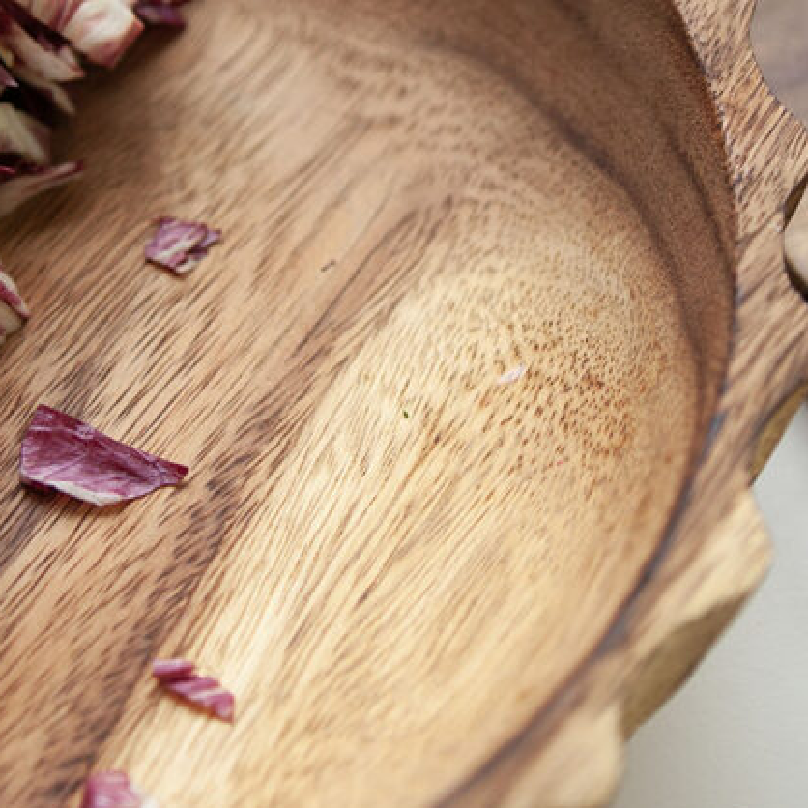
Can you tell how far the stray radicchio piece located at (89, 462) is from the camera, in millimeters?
Approximately 551 millimeters.
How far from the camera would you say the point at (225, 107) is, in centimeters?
Looks like 61.1 centimeters.
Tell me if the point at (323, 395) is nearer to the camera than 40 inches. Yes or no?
yes
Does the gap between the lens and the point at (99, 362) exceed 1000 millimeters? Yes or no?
no
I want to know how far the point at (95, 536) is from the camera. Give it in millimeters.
I'd estimate 543 millimeters.
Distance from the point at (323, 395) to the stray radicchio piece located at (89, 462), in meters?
About 0.052 meters, straight-line.
